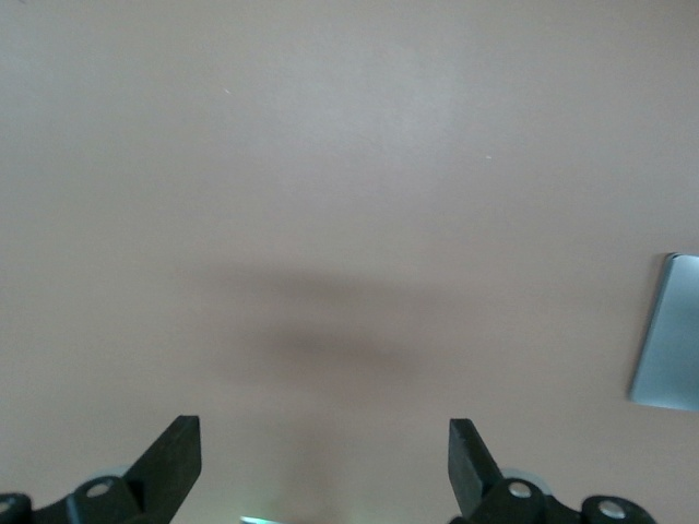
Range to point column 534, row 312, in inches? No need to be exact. 22 in
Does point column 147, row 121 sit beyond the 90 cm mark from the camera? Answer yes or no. no
